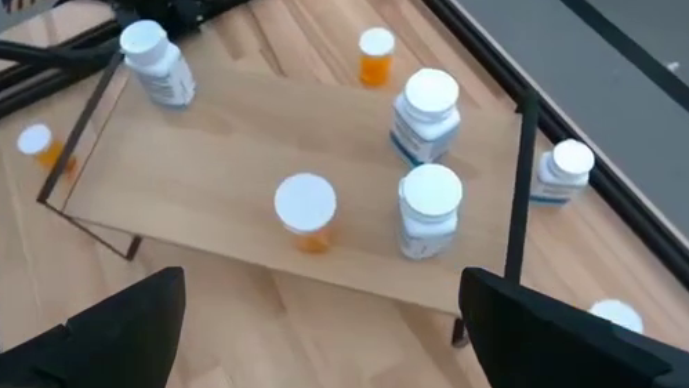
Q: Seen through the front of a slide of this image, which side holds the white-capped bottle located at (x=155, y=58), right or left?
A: left
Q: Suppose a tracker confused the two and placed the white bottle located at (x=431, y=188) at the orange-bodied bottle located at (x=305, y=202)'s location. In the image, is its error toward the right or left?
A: left
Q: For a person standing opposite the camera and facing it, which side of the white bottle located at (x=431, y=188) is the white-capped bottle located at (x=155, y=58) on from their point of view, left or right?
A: right
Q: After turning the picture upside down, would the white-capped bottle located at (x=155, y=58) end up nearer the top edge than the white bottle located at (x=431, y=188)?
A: no
